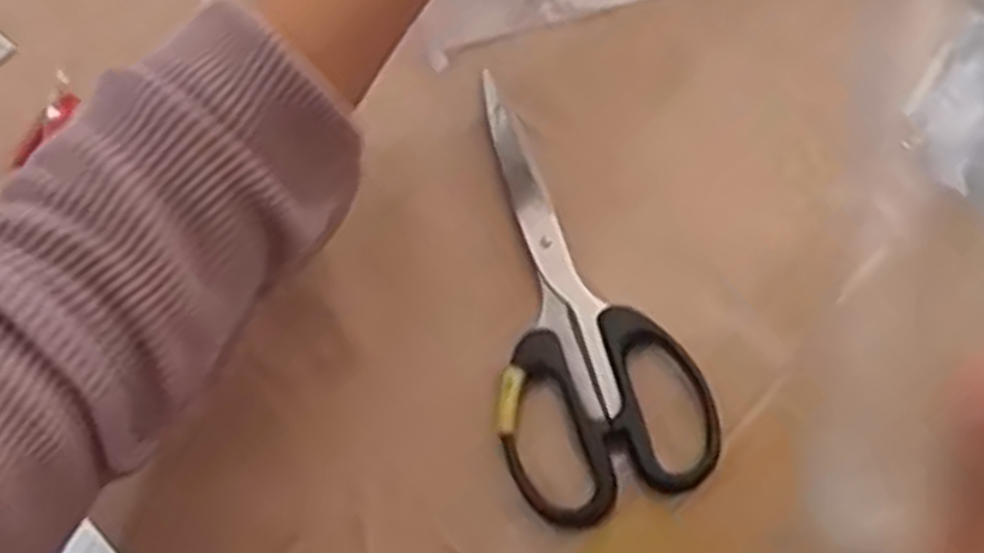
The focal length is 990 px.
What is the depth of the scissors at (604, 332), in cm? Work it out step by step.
Edge pixels: (484, 114), (721, 452)
Physical size across the view ~ 15.9 cm
Size in pixels = sqrt((721 - 484)**2 + (452 - 114)**2) = 413 px
Distance from the camera = focal length * physical size / size in pixels = 990 * 15.9 / 413 = 38.1 cm
